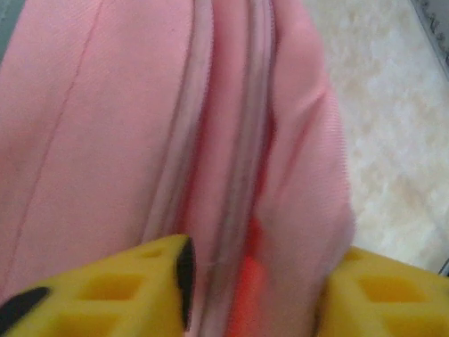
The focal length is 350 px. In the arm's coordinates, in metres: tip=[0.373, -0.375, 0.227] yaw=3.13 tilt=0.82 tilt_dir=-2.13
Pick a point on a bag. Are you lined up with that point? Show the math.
Bag: pixel (102, 133)
Going straight down, the gripper lands at: (250, 253)
Gap right in the image: about -0.035 m
Gap up in the image: about 0.037 m
Image right, in the arm's axes = (cos(yaw), sin(yaw)) = (cos(3.13), sin(3.13)) = (-1.000, 0.012)
Image up, in the arm's axes = (-sin(yaw), cos(yaw)) = (-0.012, -1.000)
Move = gap right * image right + gap up * image up = -0.035 * (-1.000, 0.012) + 0.037 * (-0.012, -1.000) = (0.035, -0.037) m
Target = tip + move = (0.373, -0.375) + (0.035, -0.037) = (0.408, -0.412) m
Distance to move = sqrt(0.035^2 + (-0.037)^2) = 0.051 m
Lined up (within 0.02 m)? 0.051 >= 0.02, so no
